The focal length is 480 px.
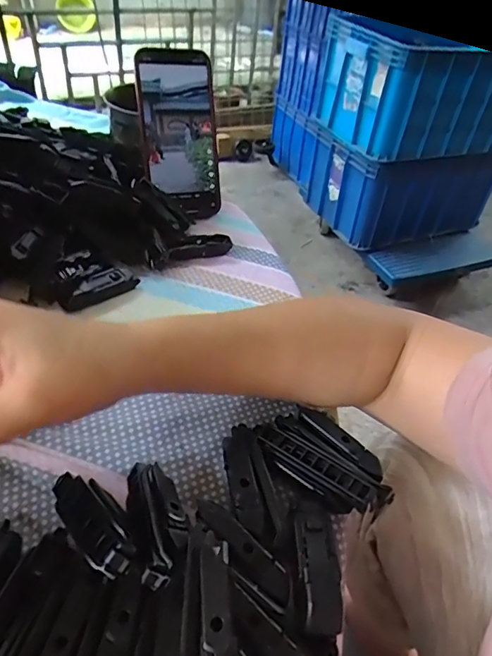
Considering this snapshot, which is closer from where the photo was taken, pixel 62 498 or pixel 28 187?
pixel 62 498

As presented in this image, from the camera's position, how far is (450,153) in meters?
1.56

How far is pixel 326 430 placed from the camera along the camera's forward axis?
300mm

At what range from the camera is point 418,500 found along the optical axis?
37.9 cm

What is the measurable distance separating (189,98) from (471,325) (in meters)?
1.41

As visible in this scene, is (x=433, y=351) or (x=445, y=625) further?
(x=445, y=625)

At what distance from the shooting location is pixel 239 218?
0.53 meters

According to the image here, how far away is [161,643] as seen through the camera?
0.21 metres

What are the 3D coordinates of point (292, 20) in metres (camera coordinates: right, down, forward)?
(0.234, -1.561, 2.451)

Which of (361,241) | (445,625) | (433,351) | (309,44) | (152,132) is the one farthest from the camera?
(309,44)

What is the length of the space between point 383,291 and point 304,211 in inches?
22.85

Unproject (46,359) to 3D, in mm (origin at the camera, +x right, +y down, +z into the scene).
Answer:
(-85, 13, 206)

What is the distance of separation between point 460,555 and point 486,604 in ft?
0.12

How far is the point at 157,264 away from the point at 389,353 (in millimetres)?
220

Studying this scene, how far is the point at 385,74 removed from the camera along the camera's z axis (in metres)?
1.47

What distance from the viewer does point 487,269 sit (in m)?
1.89

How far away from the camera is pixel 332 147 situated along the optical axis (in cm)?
177.8

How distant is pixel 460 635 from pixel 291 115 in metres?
2.45

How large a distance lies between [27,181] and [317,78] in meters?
2.13

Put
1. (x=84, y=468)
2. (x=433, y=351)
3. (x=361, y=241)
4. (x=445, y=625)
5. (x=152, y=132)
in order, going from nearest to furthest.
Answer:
(x=84, y=468) < (x=433, y=351) < (x=445, y=625) < (x=152, y=132) < (x=361, y=241)

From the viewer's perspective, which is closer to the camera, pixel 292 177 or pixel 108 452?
pixel 108 452

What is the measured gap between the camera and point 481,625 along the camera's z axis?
0.36 meters

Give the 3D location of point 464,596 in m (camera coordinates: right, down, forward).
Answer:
(0.163, 0.201, 0.361)
